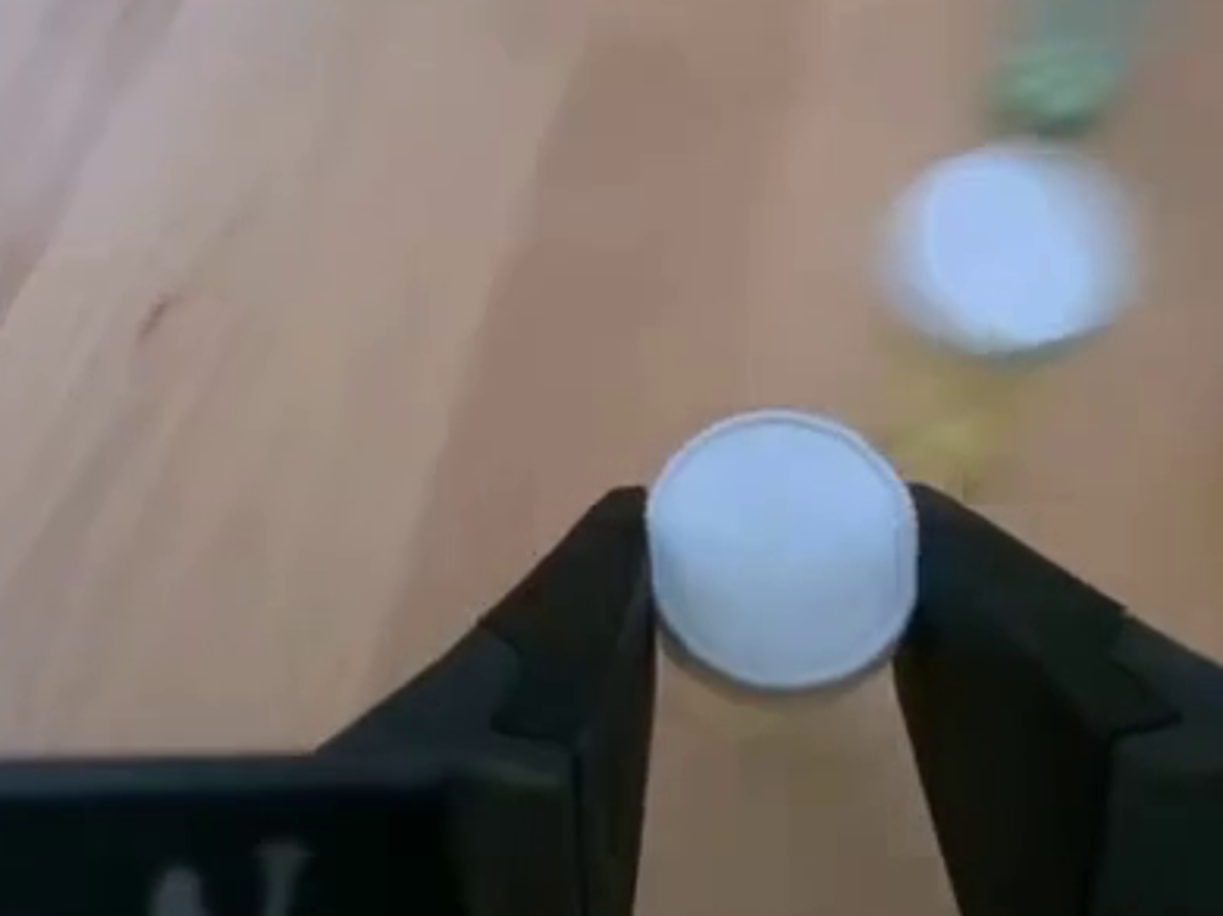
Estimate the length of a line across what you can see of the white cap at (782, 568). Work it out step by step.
Real size ≈ 2.5 cm
Opposite edges: (782, 412), (782, 694)
Size in pixels = 694 - 412 = 282 px
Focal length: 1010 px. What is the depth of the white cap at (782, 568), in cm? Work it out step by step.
Depth = focal length × real size / size in pixels = 1010 × 2.5 / 282 = 9.0 cm
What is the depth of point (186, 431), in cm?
17.4
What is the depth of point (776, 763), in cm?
14.8
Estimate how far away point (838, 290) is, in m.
0.180
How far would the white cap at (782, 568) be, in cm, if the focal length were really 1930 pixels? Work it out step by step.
Depth = focal length × real size / size in pixels = 1930 × 2.5 / 282 = 17.1 cm
